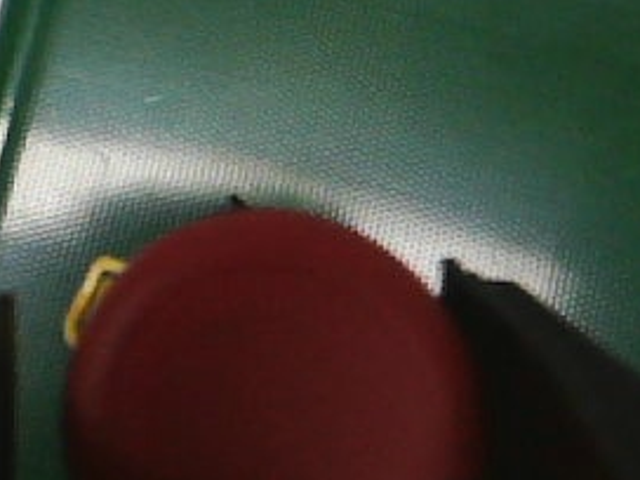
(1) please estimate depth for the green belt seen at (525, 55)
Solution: 7.3 in
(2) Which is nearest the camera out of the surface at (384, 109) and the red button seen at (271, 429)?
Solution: the red button seen at (271, 429)
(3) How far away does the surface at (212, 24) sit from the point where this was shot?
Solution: 7.2 in
